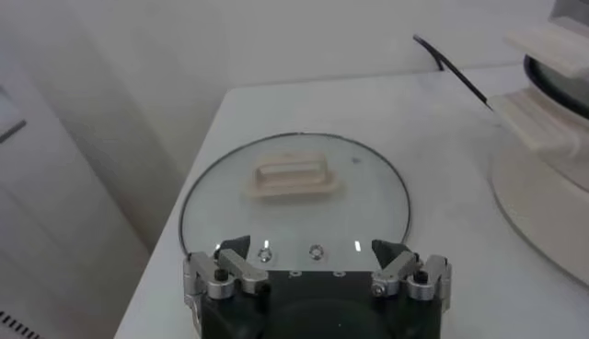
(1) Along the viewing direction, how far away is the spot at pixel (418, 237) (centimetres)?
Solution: 32 centimetres.
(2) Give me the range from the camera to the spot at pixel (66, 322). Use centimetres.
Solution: 51 centimetres.
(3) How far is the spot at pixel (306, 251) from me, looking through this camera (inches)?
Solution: 12 inches.
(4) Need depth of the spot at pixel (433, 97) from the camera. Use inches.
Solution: 21 inches.
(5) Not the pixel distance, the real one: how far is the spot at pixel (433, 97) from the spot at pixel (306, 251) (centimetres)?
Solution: 38 centimetres.
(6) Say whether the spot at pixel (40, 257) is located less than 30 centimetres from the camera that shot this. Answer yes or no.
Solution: No.
